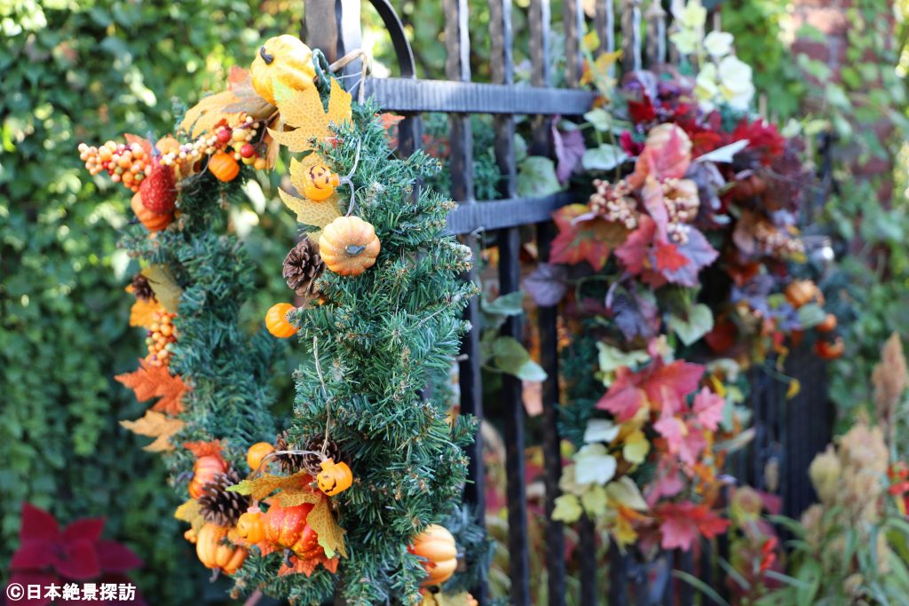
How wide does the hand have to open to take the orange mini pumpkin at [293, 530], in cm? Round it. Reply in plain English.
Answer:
Something like 7 cm.
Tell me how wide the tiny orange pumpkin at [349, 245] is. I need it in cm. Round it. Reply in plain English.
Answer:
My estimate is 6 cm.
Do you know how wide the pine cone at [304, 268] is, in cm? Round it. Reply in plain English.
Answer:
The pine cone at [304, 268]: about 4 cm.
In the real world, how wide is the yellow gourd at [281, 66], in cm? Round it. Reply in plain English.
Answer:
Just about 7 cm.
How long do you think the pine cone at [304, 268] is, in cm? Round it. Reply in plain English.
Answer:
Maybe 6 cm.
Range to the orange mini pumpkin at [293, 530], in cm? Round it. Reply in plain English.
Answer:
I'd say 118 cm.
